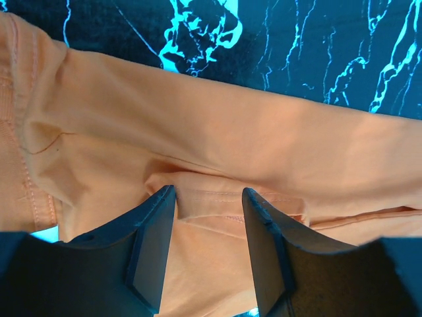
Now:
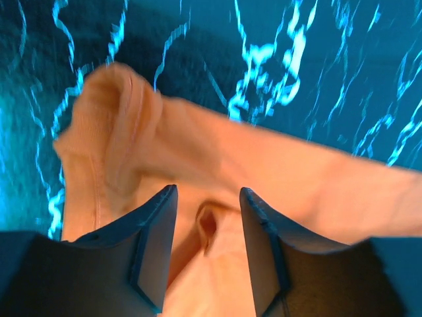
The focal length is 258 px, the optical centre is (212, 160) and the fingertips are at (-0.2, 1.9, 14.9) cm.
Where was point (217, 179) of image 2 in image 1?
[159, 137]
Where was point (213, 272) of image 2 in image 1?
[178, 241]
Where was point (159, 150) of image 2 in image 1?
[79, 110]
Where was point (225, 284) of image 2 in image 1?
[194, 253]
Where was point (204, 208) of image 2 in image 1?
[155, 175]
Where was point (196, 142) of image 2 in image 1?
[124, 97]
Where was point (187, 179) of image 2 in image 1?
[122, 139]
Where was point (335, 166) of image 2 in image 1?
[305, 117]
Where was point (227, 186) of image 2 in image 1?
[172, 145]
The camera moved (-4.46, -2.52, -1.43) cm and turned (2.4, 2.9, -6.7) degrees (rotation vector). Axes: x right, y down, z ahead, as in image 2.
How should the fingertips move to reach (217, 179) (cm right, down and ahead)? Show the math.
In image 1: (159, 137)
Lens distortion: small
Without the rotation = (159, 137) rotated by (-2.4, -2.9, 6.7) degrees = (148, 141)
Parallax in x = 148 - 217 = -69 px
Pixels from centre = 148 - 212 = -64 px
Depth = (focal length · move right - pixels from centre · move ahead) / parallax = (258 · (-4.46) - (-64) · (-1.43)) / (-69) = (-1150.68 - 91.52) / (-69) = -1242.2 / (-69) = 18.0 cm
Right of the camera = (x - centre x) · depth / focal length = (217 - 212) · 18.0 / 258 = 0.3 cm
Down from the camera = (y - centre y) · depth / focal length = (179 - 160) · 18.0 / 258 = 1.3 cm
Offset = (right, down, depth) - fingertips = (0.3, 1.3, 18.0) - (-0.2, 1.9, 14.9) = (0.5, -0.6, 3.1) cm
Between the fingers? no
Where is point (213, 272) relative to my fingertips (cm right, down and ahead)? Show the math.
In image 1: (178, 241)
Lens distortion: small
Without the rotation = (178, 241) rotated by (-2.4, -2.9, 6.7) degrees = (154, 248)
Parallax in x = 154 - 213 = -59 px
Pixels from centre = 154 - 212 = -58 px
Depth = (focal length · move right - pixels from centre · move ahead) / parallax = (258 · (-4.46) - (-58) · (-1.43)) / (-59) = (-1150.68 - 82.94) / (-59) = -1233.62 / (-59) = 20.9 cm
Right of the camera = (x - centre x) · depth / focal length = (213 - 212) · 20.9 / 258 = 0.1 cm
Down from the camera = (y - centre y) · depth / focal length = (272 - 160) · 20.9 / 258 = 9.1 cm
Offset = (right, down, depth) - fingertips = (0.1, 9.1, 20.9) - (-0.2, 1.9, 14.9) = (0.3, 7.2, 6.0) cm
Between the fingers? no
